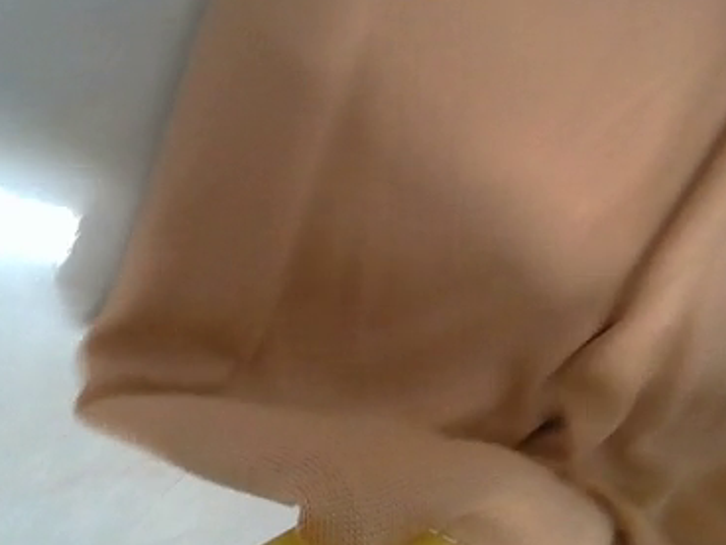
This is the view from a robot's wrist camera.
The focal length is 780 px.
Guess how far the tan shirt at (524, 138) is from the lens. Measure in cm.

14.9 cm

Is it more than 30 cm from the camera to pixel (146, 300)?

no

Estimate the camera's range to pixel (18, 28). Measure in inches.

4.1 in

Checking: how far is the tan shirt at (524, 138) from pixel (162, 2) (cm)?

7.2 cm

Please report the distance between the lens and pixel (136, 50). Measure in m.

0.112 m

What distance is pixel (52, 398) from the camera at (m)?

0.137 m

